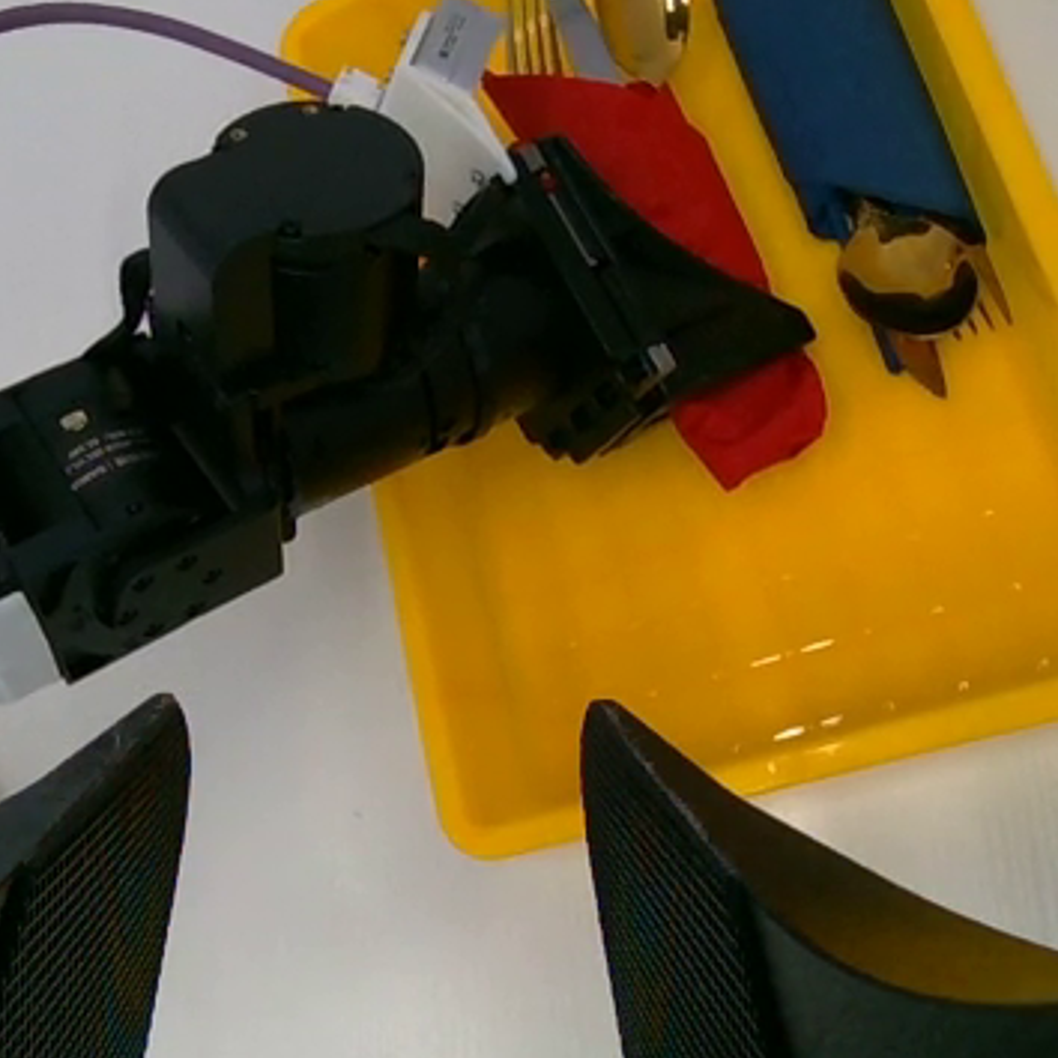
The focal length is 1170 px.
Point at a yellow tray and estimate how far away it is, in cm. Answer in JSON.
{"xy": [981, 563], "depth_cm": 39.7}
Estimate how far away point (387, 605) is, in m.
0.503
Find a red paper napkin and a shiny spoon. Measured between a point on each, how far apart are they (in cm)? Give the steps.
Red paper napkin: at (629, 130), depth ~ 43.0 cm
Shiny spoon: at (644, 7), depth ~ 43.3 cm
Offset across the image ~ 4.8 cm
Depth offset = 43.3 - 43.0 = 0.3 cm
Distance = sqrt(offset across the image**2 + depth offset**2) = sqrt(4.8**2 + 0.3**2) = 4.8 cm
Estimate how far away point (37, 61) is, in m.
0.679
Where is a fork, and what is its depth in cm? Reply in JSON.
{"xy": [530, 22], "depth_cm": 48.3}
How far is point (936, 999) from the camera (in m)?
0.060
